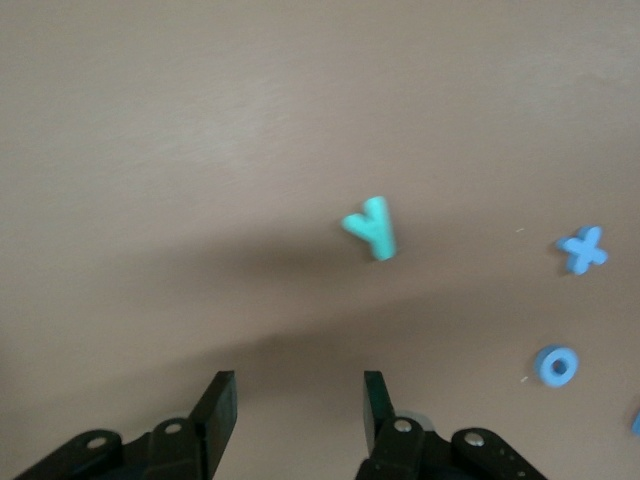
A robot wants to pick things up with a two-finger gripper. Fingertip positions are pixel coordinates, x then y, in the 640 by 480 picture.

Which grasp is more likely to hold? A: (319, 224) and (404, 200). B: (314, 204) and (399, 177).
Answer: A

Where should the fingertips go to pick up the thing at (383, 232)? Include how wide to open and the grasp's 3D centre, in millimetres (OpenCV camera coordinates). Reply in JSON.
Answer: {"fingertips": [[336, 239], [397, 215]], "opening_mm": 37, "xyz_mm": [24, -9, 216]}

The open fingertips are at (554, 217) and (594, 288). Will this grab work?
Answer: Yes

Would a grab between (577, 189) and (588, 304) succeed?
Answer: Yes

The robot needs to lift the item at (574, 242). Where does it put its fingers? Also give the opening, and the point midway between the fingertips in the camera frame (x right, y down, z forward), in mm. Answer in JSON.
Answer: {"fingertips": [[563, 309], [599, 188]], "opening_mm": 77, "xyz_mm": [159, 4, 237]}

